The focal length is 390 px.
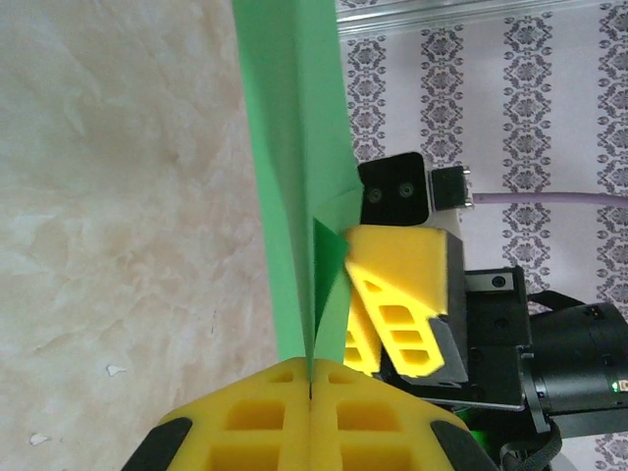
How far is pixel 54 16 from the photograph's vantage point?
197mm

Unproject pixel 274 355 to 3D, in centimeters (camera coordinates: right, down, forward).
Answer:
(-4.2, 14.8, 48.8)

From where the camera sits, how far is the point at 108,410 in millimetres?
234

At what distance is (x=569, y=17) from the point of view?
611 millimetres

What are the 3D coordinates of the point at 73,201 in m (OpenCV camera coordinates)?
(-0.128, -0.020, 0.209)

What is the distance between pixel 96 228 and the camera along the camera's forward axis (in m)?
0.225

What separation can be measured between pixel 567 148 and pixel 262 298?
1.747 ft

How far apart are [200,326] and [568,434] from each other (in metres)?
0.270

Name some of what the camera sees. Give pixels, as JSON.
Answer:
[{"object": "paper", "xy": [289, 147]}]

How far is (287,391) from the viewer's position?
0.074 metres

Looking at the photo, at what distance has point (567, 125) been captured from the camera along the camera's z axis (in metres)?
0.605

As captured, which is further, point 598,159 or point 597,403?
point 598,159

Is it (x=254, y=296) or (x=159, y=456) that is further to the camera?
(x=254, y=296)

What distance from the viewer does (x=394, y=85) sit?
0.698 metres

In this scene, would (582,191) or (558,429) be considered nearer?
(558,429)

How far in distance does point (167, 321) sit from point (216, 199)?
4.67 inches

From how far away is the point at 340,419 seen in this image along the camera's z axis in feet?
0.231

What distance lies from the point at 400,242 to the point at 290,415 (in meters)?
0.079
